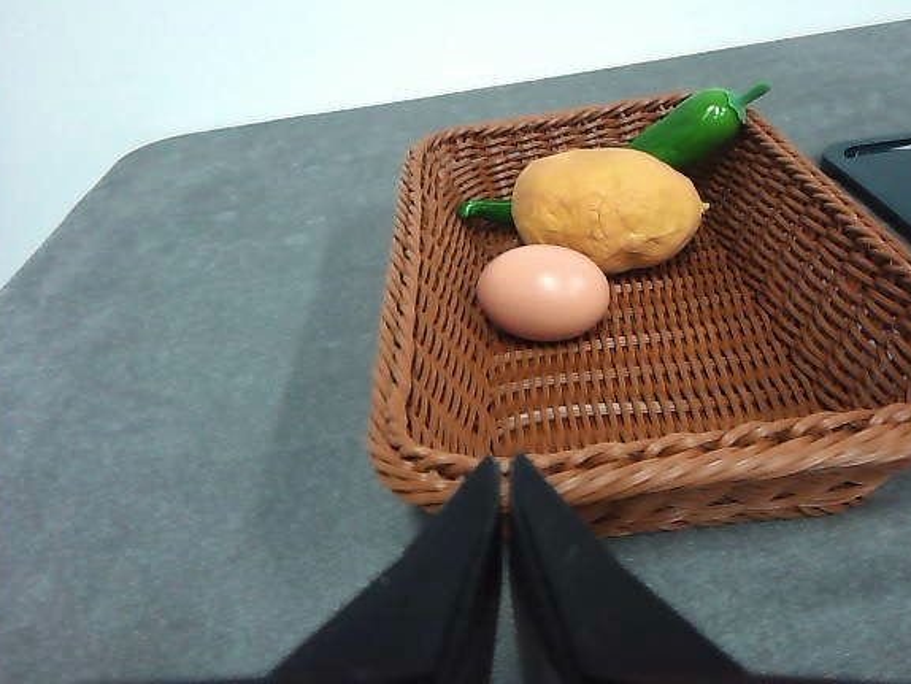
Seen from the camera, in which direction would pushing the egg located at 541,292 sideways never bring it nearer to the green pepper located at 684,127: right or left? left
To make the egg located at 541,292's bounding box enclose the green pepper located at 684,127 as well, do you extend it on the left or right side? right
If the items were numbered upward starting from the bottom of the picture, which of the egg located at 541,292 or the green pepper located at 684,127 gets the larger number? the green pepper
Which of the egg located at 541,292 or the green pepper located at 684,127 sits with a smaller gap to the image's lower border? the egg
